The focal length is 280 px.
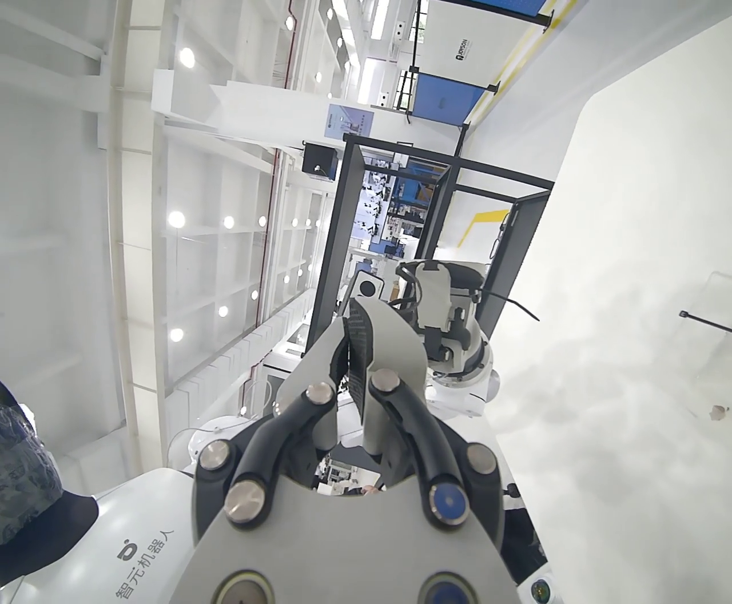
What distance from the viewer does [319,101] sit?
309.7 centimetres

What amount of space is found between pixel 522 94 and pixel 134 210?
12.658 ft

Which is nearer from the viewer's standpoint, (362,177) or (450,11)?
(362,177)

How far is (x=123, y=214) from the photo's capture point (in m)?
2.48

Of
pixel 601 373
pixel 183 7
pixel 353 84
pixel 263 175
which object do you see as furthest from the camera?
pixel 353 84

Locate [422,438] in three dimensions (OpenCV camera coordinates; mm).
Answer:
(16, 36, 70)

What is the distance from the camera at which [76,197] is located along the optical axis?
87.70 inches

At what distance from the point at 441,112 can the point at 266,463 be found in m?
4.82

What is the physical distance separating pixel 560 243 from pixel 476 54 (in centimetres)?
370.8

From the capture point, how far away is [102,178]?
2.41m

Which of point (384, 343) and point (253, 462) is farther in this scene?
point (384, 343)

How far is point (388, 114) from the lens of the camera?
3636mm

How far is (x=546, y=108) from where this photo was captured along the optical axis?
6.540 ft

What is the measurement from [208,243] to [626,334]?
4154 mm

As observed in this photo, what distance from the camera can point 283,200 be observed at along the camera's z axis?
14.942ft

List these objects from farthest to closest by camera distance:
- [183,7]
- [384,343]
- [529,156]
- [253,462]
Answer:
1. [183,7]
2. [529,156]
3. [384,343]
4. [253,462]

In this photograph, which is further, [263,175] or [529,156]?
[263,175]

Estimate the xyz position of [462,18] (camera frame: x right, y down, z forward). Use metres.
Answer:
(1.009, -2.726, 2.463)

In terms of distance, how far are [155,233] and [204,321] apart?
1.68 metres

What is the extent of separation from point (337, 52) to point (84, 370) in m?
6.29

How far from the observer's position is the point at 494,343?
0.59m

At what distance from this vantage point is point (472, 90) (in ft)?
11.20

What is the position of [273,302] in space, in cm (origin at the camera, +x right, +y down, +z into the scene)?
(-165.9, 10.5, 537.0)
